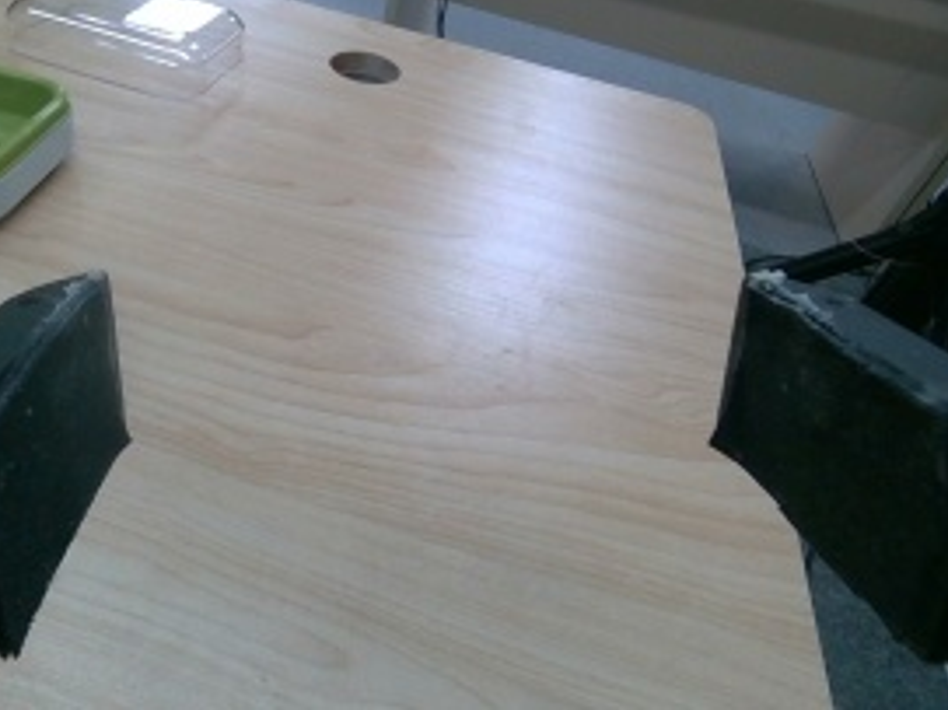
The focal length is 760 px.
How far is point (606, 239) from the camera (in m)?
0.402
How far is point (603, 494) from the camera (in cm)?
27.6
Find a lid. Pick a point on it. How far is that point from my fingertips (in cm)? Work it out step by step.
Where the fingertips would meet: pixel (440, 334), depth: about 11.2 cm
Lid: pixel (148, 36), depth: about 44.1 cm
Forward = object depth - fingertip depth = 44.1 - 11.2 = 32.9 cm
Right of the fingertips: about -14.3 cm
Down from the fingertips: about -15.4 cm
Total distance = sqrt(forward^2 + right^2 + down^2) = sqrt(32.9^2 + (-14.3)^2 + (-15.4)^2) = 39.0 cm
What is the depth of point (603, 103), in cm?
53.3
